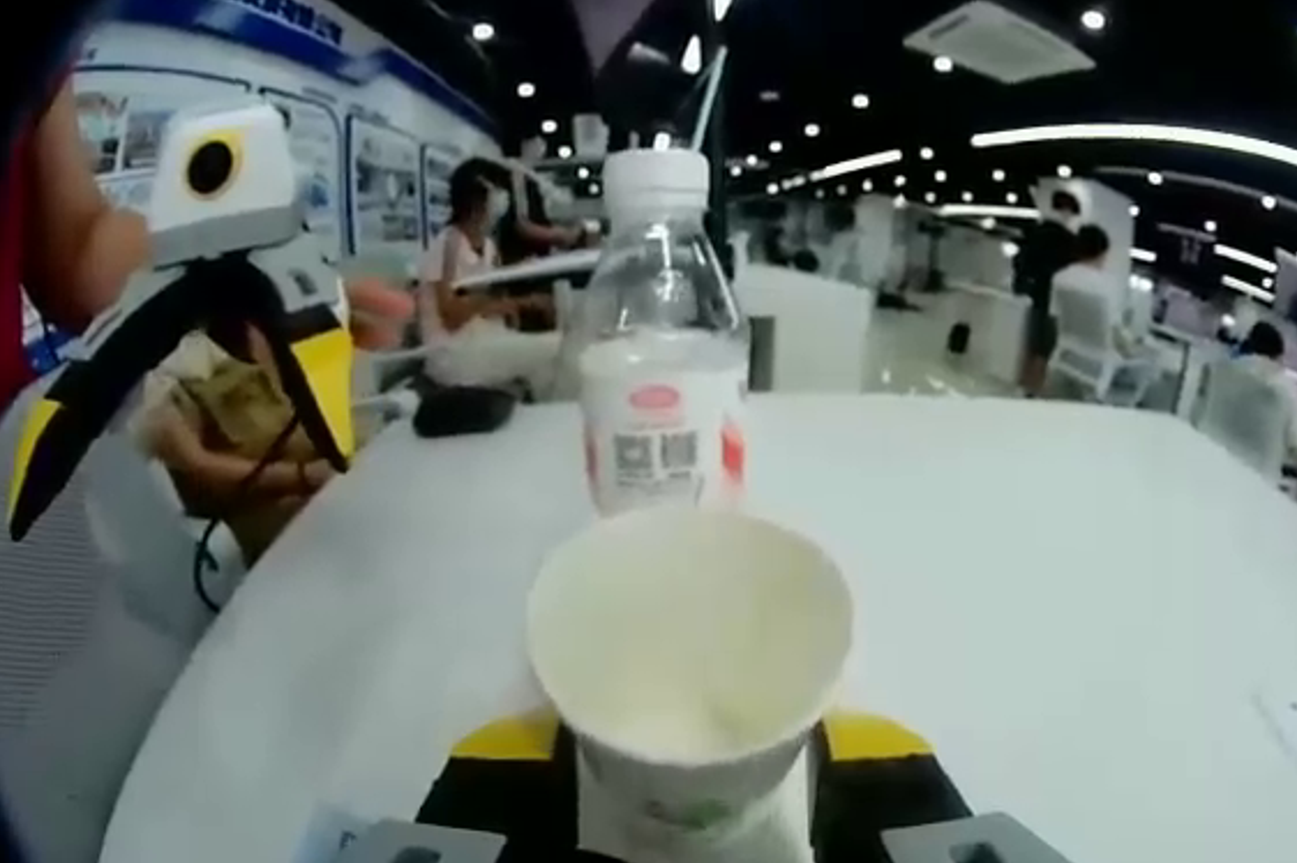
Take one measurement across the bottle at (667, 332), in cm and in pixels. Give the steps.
Physical span ~ 5.2 cm
Opposite edges: (580, 332), (746, 332)
Span in pixels = 746 - 580 = 166 px
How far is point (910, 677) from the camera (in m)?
0.171
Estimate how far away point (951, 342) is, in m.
3.937
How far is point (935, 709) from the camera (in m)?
0.156
